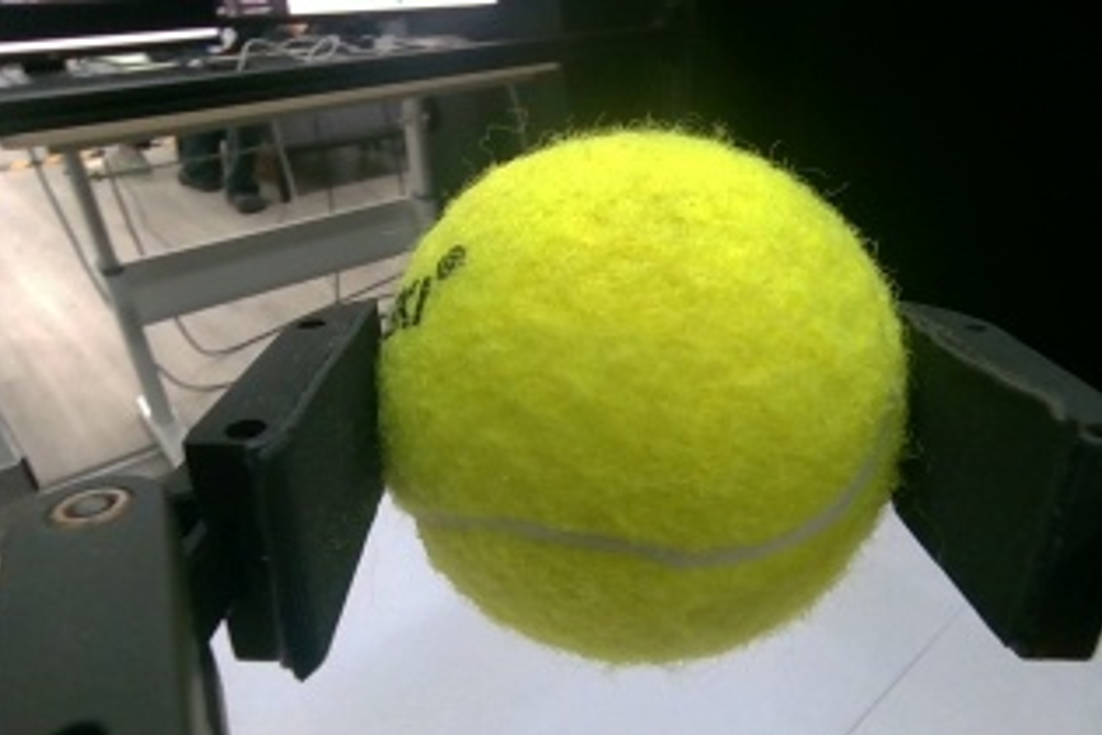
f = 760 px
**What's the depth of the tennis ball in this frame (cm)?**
8.5 centimetres from the camera.

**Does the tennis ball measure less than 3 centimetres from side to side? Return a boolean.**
False

